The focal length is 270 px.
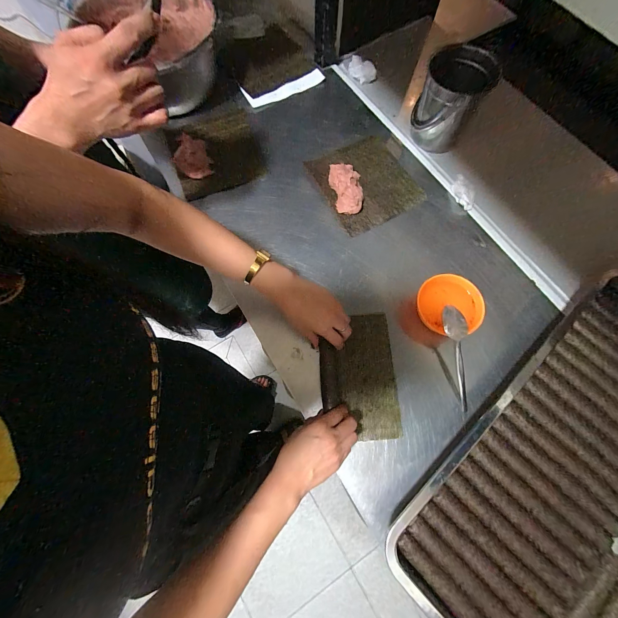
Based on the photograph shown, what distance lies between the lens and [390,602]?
3.290ft

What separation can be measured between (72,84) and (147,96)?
7.2cm

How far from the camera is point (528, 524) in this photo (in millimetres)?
369

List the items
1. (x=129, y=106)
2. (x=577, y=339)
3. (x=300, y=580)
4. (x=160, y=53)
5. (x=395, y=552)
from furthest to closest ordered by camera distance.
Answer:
(x=300, y=580)
(x=160, y=53)
(x=577, y=339)
(x=395, y=552)
(x=129, y=106)

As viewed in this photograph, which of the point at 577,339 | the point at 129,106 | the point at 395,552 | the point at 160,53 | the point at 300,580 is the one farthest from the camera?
the point at 300,580

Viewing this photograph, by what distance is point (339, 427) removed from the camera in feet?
1.21

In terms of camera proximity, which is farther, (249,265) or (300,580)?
(300,580)

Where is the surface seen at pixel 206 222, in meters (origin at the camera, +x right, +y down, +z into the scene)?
(-0.128, -0.107, 0.337)

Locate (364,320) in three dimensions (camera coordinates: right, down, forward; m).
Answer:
(0.097, 0.020, 0.476)

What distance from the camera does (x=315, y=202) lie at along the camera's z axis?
1.815ft

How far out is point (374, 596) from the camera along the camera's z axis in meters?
1.01

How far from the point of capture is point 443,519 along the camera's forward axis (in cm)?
37.3

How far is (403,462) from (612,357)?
37.2cm

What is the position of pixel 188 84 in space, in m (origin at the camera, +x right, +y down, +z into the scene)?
(-0.258, -0.482, 0.582)

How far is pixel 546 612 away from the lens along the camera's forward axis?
1.125 feet

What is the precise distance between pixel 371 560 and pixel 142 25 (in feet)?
5.05

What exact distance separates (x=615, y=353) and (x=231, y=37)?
102.3 cm

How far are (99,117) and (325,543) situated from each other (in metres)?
1.42

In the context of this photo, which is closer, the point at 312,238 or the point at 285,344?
the point at 285,344

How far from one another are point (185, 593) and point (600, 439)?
0.57 m

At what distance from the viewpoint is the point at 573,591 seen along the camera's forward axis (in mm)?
348

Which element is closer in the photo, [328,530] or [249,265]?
[249,265]

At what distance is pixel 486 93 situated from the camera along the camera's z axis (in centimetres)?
45.8
